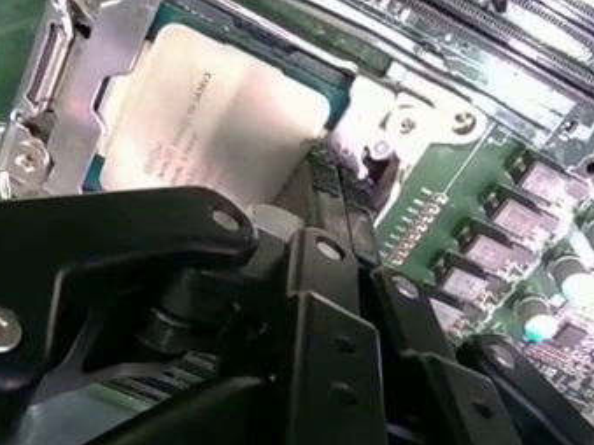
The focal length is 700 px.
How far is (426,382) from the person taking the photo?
96 millimetres

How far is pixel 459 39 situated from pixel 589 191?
0.049 metres

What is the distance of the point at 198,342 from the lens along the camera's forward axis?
108mm

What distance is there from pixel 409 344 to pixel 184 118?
7.0 cm

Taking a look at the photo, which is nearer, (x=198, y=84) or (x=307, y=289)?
(x=307, y=289)

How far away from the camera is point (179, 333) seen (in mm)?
106

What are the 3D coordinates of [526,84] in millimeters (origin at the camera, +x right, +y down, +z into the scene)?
(48, -29, 149)

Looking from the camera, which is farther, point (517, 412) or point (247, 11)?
point (247, 11)

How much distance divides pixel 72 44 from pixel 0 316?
0.277 feet

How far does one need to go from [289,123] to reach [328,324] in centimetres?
6.3

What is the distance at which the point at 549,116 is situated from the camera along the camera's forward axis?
0.153 metres

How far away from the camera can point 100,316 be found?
0.319 ft

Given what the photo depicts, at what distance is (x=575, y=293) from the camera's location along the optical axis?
165 mm

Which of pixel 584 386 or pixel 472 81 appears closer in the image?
pixel 472 81

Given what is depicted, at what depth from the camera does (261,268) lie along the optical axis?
114 mm

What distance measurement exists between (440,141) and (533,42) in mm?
27

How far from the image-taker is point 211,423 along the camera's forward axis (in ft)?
0.252

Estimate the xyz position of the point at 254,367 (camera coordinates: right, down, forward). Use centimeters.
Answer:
(-0.6, 2.0, 9.7)

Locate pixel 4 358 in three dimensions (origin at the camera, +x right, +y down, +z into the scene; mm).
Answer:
(-29, 13, 67)

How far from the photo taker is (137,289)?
105mm

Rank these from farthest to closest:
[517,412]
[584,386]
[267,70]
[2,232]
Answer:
1. [584,386]
2. [267,70]
3. [517,412]
4. [2,232]

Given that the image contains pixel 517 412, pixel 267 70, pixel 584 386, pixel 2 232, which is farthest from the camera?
pixel 584 386
